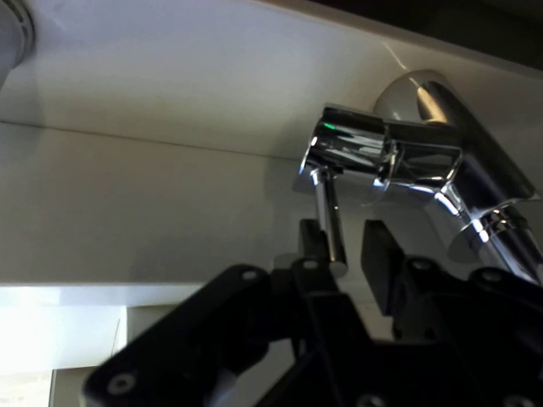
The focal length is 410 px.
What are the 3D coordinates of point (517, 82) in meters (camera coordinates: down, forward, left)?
(-0.083, 0.285, -0.167)

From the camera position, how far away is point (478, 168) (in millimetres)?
212

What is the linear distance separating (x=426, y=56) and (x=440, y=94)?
2.5cm

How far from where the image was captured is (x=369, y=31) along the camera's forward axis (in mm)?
232

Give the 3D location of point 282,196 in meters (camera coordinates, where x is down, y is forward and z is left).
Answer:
(-0.004, 0.264, -0.007)

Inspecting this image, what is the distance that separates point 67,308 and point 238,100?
0.143 metres

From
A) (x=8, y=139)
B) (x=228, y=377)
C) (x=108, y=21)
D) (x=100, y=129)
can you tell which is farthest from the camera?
(x=100, y=129)

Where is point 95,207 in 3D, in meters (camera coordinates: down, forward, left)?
(0.002, 0.209, 0.089)

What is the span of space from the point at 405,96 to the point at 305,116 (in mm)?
63

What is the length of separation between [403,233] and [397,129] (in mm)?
100

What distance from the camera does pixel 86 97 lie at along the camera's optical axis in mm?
223

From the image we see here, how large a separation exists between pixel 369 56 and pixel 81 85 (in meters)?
0.161

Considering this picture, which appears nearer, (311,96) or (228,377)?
(228,377)

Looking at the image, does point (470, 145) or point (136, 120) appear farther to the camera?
point (136, 120)

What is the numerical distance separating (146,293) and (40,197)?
0.070 m

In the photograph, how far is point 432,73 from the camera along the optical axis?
0.261 meters

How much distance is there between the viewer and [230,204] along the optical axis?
9.60 inches

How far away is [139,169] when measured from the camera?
23.6cm

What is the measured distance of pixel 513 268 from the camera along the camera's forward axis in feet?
0.628

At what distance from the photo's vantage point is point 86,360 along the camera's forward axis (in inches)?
9.58

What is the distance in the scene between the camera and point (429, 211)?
22.3 cm

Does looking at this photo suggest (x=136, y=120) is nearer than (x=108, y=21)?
No

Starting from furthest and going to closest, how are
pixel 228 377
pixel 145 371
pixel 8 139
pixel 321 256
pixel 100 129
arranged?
pixel 100 129 → pixel 8 139 → pixel 321 256 → pixel 228 377 → pixel 145 371
